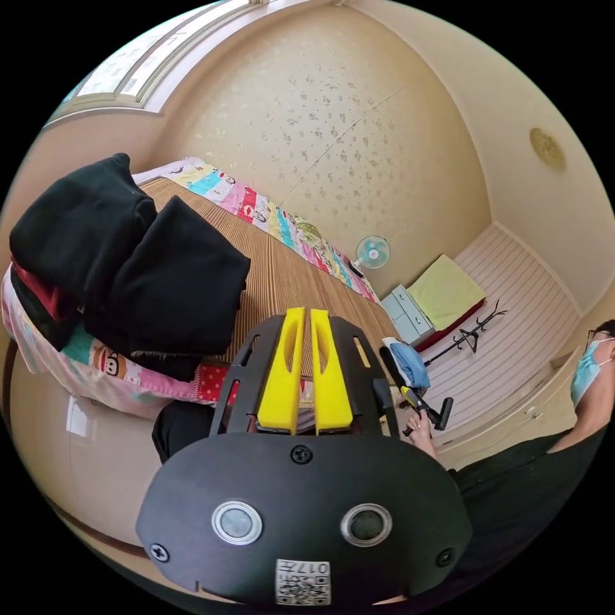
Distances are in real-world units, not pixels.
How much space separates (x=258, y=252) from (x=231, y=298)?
0.568 meters

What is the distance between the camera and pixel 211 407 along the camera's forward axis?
13.90 inches

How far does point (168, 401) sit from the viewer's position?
29.8cm

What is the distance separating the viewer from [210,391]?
0.334 metres

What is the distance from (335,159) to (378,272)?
163.5cm

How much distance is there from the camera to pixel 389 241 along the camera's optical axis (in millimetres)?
2130

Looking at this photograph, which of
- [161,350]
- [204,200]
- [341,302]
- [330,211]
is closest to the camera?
[161,350]

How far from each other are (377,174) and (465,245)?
2170mm

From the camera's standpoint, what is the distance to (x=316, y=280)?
109.0 centimetres

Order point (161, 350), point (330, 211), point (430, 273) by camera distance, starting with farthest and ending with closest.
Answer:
point (430, 273), point (330, 211), point (161, 350)

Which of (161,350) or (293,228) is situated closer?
(161,350)

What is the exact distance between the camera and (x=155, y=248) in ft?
0.673

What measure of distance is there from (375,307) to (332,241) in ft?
3.191

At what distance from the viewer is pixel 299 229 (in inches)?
60.92

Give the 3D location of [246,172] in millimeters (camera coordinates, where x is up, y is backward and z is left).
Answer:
(1326, -1313, 598)

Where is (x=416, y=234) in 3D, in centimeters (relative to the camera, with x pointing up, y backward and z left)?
(111.0, -208.9, -145.5)

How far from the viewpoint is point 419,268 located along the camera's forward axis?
8.458ft

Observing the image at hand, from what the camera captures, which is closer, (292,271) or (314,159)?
(292,271)

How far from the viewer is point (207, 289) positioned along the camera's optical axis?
0.902 feet

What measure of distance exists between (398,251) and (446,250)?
1011 millimetres

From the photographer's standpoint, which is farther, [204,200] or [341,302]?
[341,302]

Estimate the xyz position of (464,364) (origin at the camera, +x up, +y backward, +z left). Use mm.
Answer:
(-711, -1983, -2212)

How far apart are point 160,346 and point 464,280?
3151 millimetres
